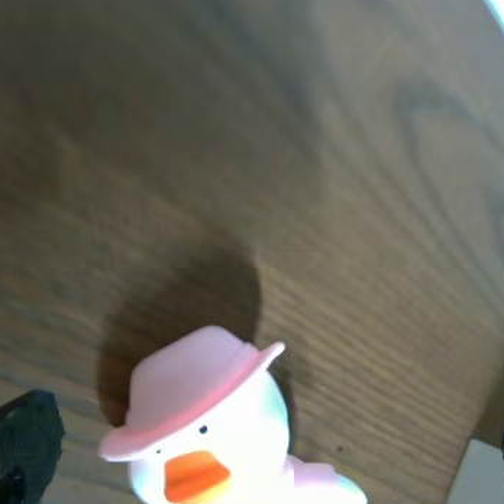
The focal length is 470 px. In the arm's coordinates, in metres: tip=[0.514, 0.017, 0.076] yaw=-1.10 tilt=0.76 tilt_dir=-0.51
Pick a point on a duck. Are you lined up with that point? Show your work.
Duck: at (202, 439)
Spot straight below the gripper: (116, 333)
Offset right in the picture ≈ 0.007 m
Offset up in the picture ≈ -0.022 m
Picture right, in the arm's axes = (cos(yaw), sin(yaw)) = (cos(-1.10), sin(-1.10)) = (0.454, -0.891)
Picture up, in the arm's axes = (-sin(yaw), cos(yaw)) = (0.891, 0.454)
Move = offset right × picture right + offset up × picture up = 0.007 × (0.454, -0.891) + (-0.022) × (0.891, 0.454) = (-0.016, -0.016) m
New position = tip + move = (0.514, 0.017) + (-0.016, -0.016) = (0.498, 0.001) m
Distance to move = √((-0.016)² + (-0.016)²) = 0.023 m
Lined up (within 0.02 m)? 0.023 ≥ 0.02, so no
